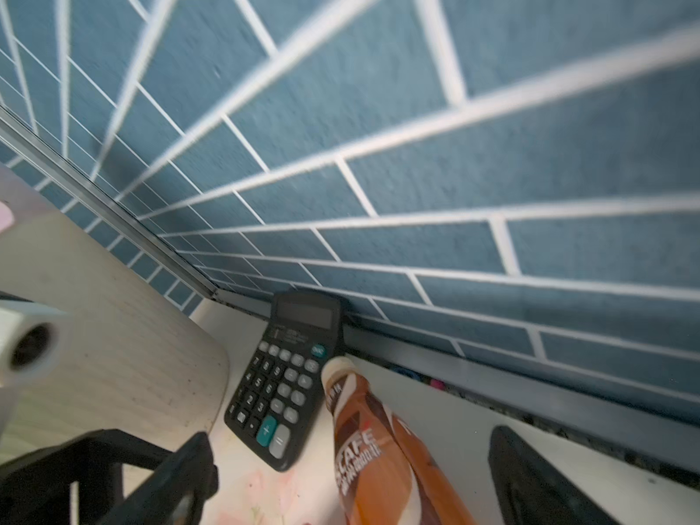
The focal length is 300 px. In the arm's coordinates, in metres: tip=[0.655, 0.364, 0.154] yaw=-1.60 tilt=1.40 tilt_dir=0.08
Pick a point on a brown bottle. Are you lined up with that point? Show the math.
Brown bottle: at (393, 485)
Going straight down, the gripper lands at: (429, 512)
Gap right in the picture ≈ -0.013 m
Gap up in the picture ≈ 0.011 m
Picture right, in the arm's axes = (cos(yaw), sin(yaw)) = (cos(-1.60), sin(-1.60)) = (-0.029, -1.000)
Picture up, in the arm's axes = (-sin(yaw), cos(yaw)) = (1.000, -0.029)
Move = gap right × picture right + gap up × picture up = -0.013 × (-0.029, -1.000) + 0.011 × (1.000, -0.029) = (0.011, 0.013) m
Target = tip + move = (0.655, 0.364) + (0.011, 0.013) = (0.666, 0.377) m
Length of the move = √(0.011² + 0.013²) = 0.017 m
Lined up (within 0.02 m)? 0.017 < 0.02, so yes
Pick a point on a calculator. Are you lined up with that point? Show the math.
Calculator: at (277, 400)
Going straight down, the gripper lands at: (429, 512)
Gap right in the picture ≈ -0.137 m
Gap up in the picture ≈ 0.107 m
Picture right, in the arm's axes = (cos(yaw), sin(yaw)) = (cos(-1.60), sin(-1.60)) = (-0.029, -1.000)
Picture up, in the arm's axes = (-sin(yaw), cos(yaw)) = (1.000, -0.029)
Move = gap right × picture right + gap up × picture up = -0.137 × (-0.029, -1.000) + 0.107 × (1.000, -0.029) = (0.111, 0.134) m
Target = tip + move = (0.655, 0.364) + (0.111, 0.134) = (0.766, 0.498) m
Length of the move = √(0.111² + 0.134²) = 0.174 m
Lined up (within 0.02 m)? 0.174 ≥ 0.02, so no
